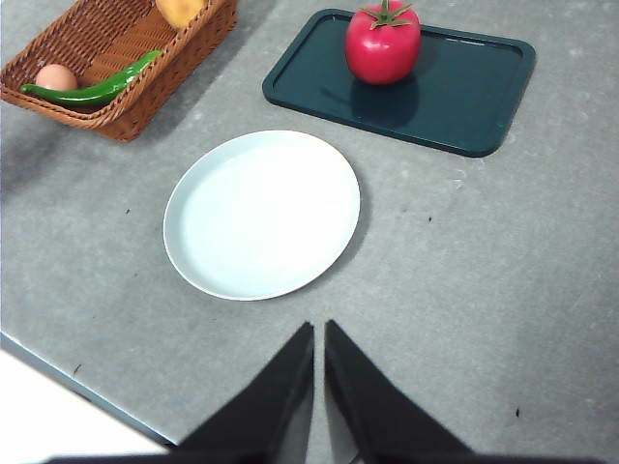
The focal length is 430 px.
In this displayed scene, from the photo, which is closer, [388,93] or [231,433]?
[231,433]

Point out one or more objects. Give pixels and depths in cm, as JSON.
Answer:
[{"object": "desk", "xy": [463, 272], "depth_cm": 35.8}, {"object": "tomato", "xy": [383, 43], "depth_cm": 42.6}, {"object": "dark tray", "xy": [463, 97], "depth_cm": 44.8}, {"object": "white plate", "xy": [262, 214], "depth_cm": 41.4}]

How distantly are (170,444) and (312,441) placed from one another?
4.28 inches

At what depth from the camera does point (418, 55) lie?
49.0cm

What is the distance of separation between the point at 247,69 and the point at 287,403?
513 millimetres

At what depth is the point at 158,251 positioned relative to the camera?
417 millimetres

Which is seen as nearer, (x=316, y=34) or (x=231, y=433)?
(x=231, y=433)

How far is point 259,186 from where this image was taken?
432mm

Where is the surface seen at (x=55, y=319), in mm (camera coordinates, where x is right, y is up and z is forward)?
(-237, -81, 397)

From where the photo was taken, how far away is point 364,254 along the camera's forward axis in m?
0.38

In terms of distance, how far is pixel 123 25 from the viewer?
58.9 centimetres

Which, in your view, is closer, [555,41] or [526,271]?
[526,271]

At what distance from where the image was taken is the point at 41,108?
453mm

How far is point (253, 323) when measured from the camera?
0.36 m

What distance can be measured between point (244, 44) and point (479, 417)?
489mm

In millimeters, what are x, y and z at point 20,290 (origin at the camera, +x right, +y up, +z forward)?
(-284, -57, 420)

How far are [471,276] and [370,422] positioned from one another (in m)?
0.30

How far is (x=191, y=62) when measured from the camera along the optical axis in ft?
1.74
